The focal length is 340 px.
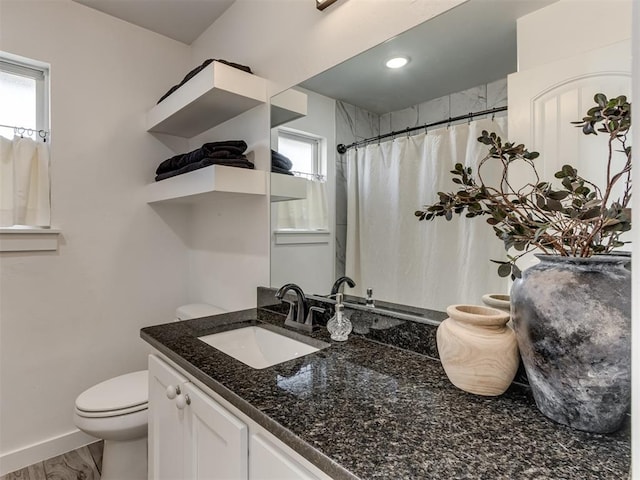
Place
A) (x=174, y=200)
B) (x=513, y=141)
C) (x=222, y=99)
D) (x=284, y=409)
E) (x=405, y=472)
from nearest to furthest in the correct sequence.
1. (x=405, y=472)
2. (x=284, y=409)
3. (x=513, y=141)
4. (x=222, y=99)
5. (x=174, y=200)

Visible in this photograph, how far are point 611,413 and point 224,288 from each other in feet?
5.76

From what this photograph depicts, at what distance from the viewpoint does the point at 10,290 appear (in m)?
1.71

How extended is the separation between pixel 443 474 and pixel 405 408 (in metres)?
0.20

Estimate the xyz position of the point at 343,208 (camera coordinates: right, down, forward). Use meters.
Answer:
(0.10, -0.13, 1.39)

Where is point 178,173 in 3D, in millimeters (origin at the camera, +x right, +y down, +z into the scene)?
(-739, -347, 1787)

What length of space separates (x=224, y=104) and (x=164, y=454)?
1.51 meters

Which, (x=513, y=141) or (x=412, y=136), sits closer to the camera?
(x=513, y=141)

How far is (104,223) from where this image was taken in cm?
198

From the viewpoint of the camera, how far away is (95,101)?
194 cm

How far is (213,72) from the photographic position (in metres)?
1.49

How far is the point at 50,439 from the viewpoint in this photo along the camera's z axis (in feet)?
5.89

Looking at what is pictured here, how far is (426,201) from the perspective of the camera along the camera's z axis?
111 cm

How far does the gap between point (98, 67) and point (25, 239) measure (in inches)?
40.5

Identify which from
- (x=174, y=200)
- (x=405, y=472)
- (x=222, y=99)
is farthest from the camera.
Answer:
(x=174, y=200)

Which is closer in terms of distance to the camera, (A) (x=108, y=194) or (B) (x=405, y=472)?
(B) (x=405, y=472)

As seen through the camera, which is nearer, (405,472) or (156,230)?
(405,472)

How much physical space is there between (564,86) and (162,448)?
5.14 feet

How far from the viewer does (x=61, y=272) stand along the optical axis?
1.84m

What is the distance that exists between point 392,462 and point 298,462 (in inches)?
7.9

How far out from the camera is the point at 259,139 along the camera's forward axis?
68.2 inches

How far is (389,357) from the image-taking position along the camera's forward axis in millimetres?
1019

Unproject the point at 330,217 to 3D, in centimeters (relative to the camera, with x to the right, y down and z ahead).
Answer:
(4, -10, 145)
